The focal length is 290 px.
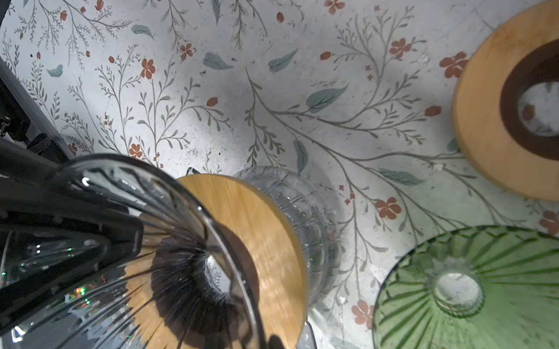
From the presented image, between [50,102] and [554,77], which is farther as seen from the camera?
[50,102]

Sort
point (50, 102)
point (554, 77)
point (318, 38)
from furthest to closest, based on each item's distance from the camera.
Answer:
point (50, 102)
point (318, 38)
point (554, 77)

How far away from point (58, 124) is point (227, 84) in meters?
0.222

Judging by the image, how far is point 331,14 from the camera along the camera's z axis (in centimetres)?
23.1

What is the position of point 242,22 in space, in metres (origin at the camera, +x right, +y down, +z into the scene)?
(-0.033, -0.121, 0.252)

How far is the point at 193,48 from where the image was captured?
26.6cm

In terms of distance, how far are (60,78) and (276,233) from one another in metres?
0.341

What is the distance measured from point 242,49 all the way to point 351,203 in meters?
0.150

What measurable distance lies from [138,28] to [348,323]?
31.5 cm

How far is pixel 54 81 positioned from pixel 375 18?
347 mm

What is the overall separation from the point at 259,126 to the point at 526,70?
0.165 metres

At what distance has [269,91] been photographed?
244mm

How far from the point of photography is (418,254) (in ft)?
0.464

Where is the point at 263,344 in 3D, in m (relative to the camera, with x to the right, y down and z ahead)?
(-0.005, 0.044, 0.079)

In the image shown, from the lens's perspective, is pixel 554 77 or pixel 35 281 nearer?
pixel 35 281

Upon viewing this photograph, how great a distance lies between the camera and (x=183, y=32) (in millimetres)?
269

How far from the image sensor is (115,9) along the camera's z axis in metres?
0.294

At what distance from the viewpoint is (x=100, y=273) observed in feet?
0.340

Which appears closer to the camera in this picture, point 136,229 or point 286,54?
point 136,229

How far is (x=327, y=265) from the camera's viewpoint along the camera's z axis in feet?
0.743

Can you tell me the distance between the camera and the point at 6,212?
0.248 ft

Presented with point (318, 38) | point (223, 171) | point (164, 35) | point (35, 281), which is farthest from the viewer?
point (164, 35)

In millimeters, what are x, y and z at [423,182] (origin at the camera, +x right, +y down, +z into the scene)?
(95, 5, 211)
